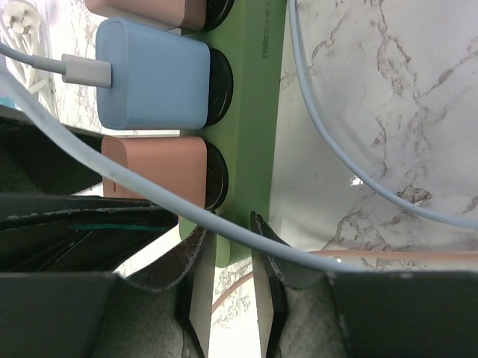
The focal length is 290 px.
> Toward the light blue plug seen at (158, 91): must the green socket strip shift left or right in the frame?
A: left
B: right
A: left
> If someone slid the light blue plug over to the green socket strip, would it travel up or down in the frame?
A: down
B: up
B: up
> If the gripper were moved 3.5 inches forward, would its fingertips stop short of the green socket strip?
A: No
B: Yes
A: No
